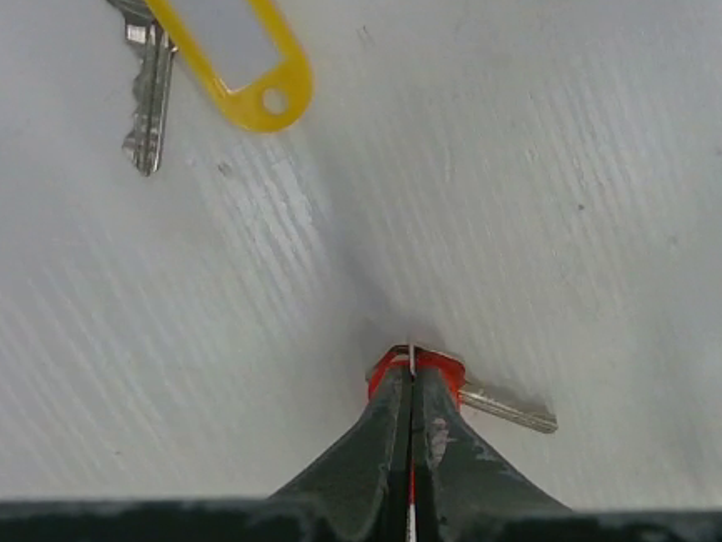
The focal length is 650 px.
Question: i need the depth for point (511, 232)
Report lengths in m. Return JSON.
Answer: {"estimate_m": 0.153}

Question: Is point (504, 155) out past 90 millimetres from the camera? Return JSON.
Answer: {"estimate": true}

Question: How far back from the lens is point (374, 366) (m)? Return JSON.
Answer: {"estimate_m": 0.164}

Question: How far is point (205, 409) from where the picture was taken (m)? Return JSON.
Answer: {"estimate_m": 0.170}

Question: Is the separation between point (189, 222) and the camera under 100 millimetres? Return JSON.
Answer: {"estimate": false}

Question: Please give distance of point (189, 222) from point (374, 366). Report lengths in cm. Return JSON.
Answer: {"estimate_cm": 5.6}

